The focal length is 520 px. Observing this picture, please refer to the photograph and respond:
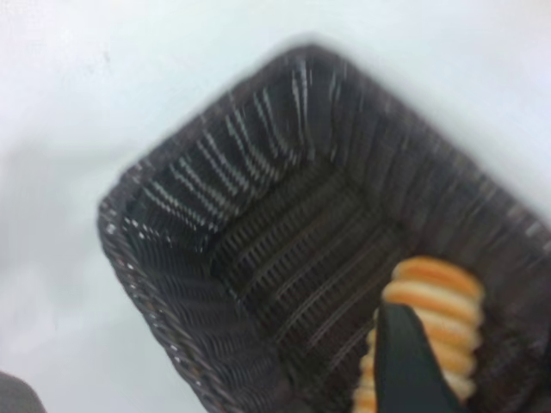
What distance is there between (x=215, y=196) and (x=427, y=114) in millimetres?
190

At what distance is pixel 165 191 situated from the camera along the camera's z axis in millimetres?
342

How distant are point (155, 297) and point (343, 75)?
0.179 meters

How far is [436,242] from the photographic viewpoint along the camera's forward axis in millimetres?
358

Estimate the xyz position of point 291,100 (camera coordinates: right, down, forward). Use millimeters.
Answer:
(14, -78, 367)

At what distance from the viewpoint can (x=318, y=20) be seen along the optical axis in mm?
495

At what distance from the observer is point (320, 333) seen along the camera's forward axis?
1.215 feet

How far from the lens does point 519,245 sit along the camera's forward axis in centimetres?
28.7

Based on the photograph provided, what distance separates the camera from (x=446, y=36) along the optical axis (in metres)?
0.462

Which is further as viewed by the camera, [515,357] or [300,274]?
[300,274]

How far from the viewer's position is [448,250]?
35.2cm

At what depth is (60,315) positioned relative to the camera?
41.4 cm

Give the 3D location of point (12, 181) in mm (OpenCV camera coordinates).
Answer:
(-231, -27, 474)

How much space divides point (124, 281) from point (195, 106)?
0.220m

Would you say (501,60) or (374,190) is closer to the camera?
(374,190)

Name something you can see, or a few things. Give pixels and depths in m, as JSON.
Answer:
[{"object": "bread", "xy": [435, 292], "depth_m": 0.333}, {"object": "basket", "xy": [172, 258], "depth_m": 0.361}]

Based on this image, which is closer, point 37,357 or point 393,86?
point 37,357

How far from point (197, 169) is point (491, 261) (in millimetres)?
194
